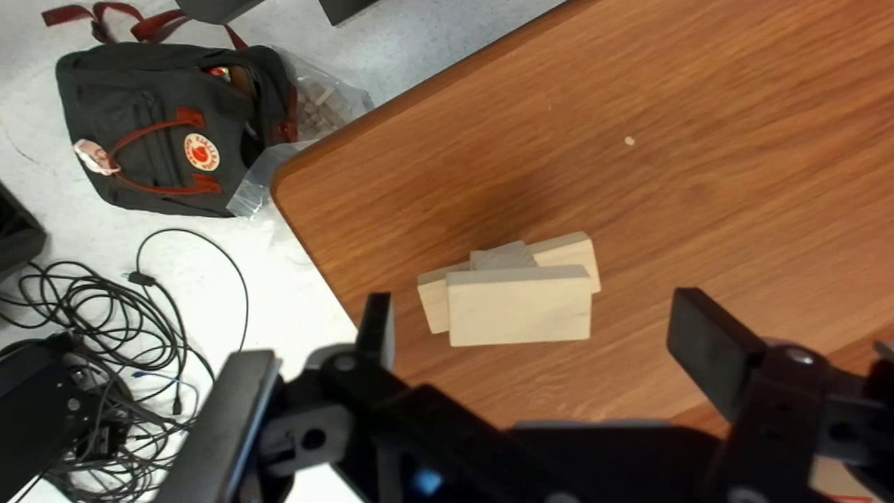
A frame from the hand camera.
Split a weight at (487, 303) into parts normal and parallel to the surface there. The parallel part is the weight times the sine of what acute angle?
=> 4°
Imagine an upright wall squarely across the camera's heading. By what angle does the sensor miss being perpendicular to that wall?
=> 19°
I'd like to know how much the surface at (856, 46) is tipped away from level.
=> 0°
